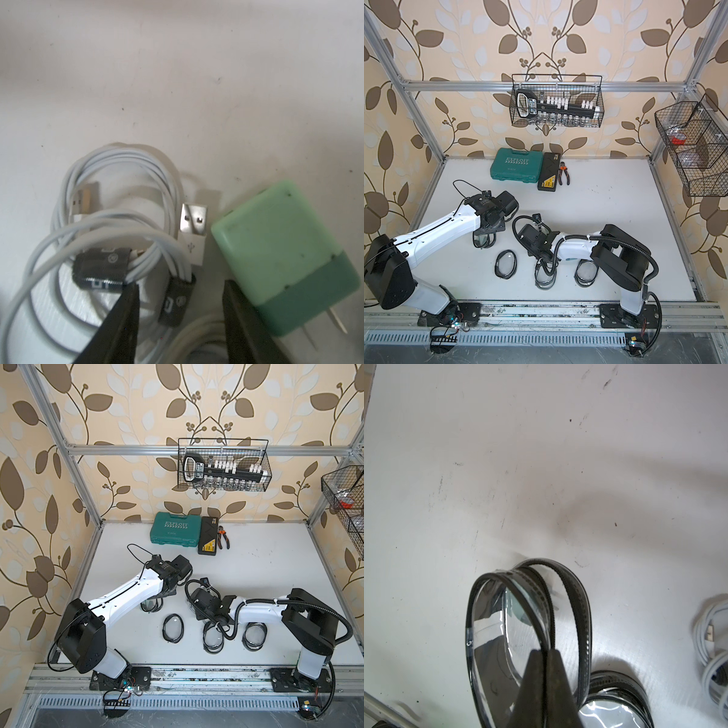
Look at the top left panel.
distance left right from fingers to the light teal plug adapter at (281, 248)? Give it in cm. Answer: 4.0 centimeters to the right
